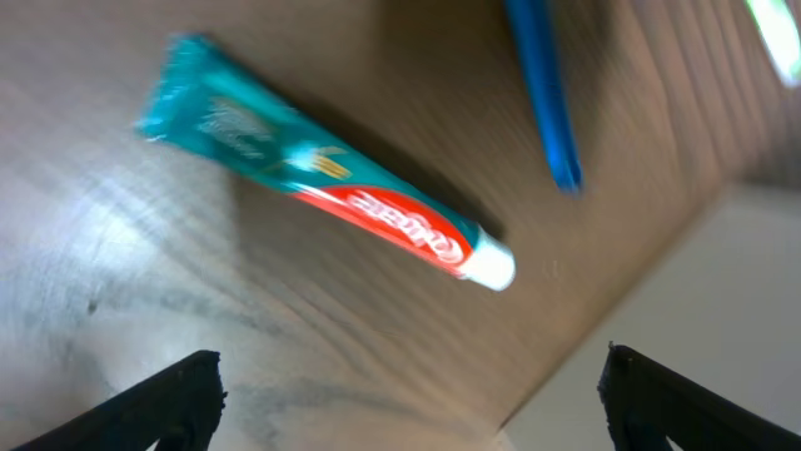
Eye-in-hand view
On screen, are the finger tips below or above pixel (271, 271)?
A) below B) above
A)
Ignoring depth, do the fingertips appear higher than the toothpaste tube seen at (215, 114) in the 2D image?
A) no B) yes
A)
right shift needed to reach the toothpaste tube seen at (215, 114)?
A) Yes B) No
B)
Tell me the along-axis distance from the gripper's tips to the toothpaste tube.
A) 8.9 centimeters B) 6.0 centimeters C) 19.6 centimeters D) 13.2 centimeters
B)
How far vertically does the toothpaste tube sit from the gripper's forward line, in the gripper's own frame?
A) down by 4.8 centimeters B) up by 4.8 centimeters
B)
